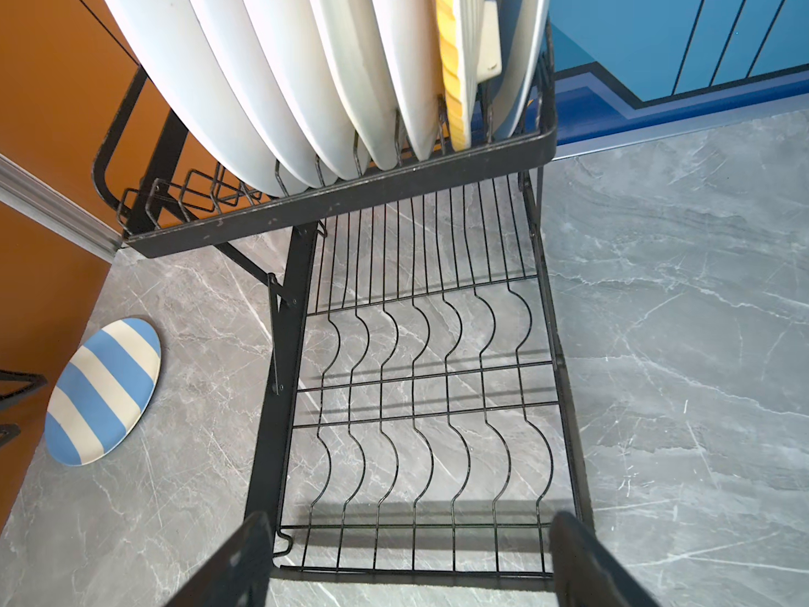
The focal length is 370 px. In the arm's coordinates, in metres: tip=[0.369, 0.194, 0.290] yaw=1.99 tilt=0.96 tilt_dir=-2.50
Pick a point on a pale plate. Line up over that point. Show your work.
Pale plate: at (160, 26)
Where the gripper would land: (505, 526)
Offset right in the image ≈ -0.086 m
Offset up in the image ≈ 0.163 m
Image right, in the arm's axes = (cos(yaw), sin(yaw)) = (cos(1.99), sin(1.99)) = (-0.407, 0.913)
Image up, in the arm's axes = (-sin(yaw), cos(yaw)) = (-0.913, -0.407)
Move = offset right × image right + offset up × image up = -0.086 × (-0.407, 0.913) + 0.163 × (-0.913, -0.407) = (-0.114, -0.145) m
Goal = tip + move = (0.369, 0.194) + (-0.114, -0.145) = (0.255, 0.049) m
Distance to move = √((-0.114)² + (-0.145)²) = 0.184 m
Lined up already (within 0.02 m)? 0.184 ≥ 0.02, so no
